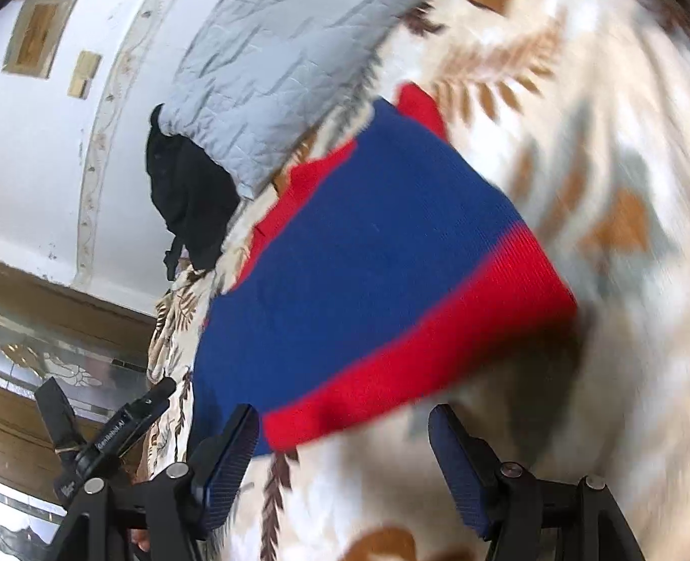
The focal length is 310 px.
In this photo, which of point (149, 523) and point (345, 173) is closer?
point (149, 523)

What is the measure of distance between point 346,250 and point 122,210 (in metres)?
1.184

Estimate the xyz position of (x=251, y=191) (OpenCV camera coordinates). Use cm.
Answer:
(-16.0, -15.7, 50.3)

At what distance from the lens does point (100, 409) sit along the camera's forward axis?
0.942 metres

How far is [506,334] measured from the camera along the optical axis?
0.330ft

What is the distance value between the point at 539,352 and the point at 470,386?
0.109 ft

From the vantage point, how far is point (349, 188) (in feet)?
0.755

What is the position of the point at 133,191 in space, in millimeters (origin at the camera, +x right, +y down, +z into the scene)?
(-767, -359, 916)

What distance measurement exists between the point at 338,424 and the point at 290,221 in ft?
0.743

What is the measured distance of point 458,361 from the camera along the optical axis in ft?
0.373

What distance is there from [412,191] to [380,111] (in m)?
0.109

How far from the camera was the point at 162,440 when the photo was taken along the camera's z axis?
0.542 meters

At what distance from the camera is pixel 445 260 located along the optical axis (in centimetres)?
12.8

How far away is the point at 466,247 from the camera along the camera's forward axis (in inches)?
4.72

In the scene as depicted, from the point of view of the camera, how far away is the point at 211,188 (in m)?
0.615

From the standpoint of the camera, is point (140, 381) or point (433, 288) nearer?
point (433, 288)

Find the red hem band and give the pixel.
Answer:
(416, 368)

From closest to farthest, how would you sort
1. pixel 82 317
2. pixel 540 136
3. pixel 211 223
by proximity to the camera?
pixel 540 136 → pixel 211 223 → pixel 82 317
